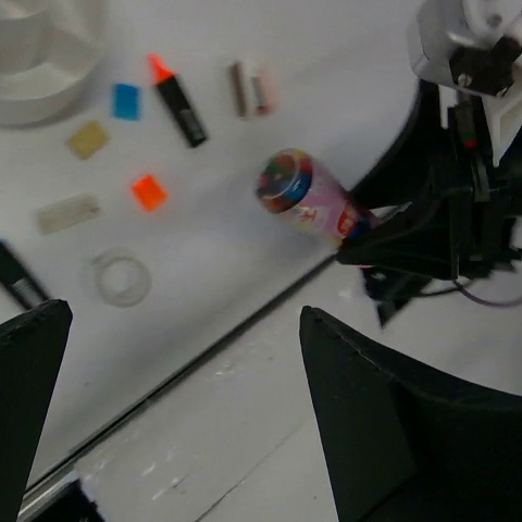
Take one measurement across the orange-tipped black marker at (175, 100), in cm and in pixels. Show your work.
Real span: about 10.0 cm
Opposite edges: (152, 54), (198, 144)
Span in pixels = sqrt((198 - 152)^2 + (144 - 54)^2) = 101 px
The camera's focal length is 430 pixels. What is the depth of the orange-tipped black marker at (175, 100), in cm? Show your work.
Depth = focal length * real span / span in pixels = 430 * 10.0 / 101 = 42.6 cm
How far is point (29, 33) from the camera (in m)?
0.308
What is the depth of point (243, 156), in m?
0.483
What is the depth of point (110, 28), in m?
0.415
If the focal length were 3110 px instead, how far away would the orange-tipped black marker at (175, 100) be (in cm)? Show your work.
Depth = focal length * real span / span in pixels = 3110 * 10.0 / 101 = 307.9 cm
